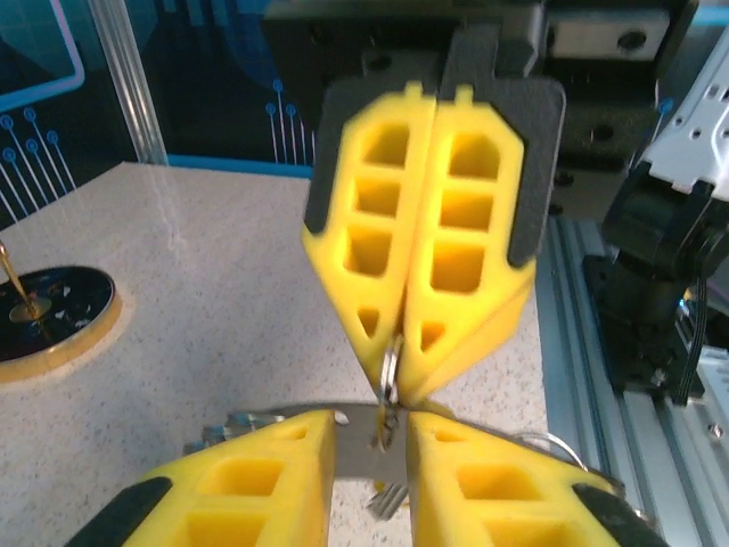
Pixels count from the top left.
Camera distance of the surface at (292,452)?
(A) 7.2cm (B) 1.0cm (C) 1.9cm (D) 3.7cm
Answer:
A
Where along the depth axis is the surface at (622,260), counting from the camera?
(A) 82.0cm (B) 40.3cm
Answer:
B
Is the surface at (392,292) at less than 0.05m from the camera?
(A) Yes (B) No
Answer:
B
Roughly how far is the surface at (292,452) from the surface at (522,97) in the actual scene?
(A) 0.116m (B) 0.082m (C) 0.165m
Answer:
B
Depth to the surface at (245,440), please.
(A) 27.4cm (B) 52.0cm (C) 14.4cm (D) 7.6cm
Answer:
D
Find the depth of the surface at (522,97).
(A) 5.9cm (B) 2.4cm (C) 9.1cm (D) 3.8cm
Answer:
C
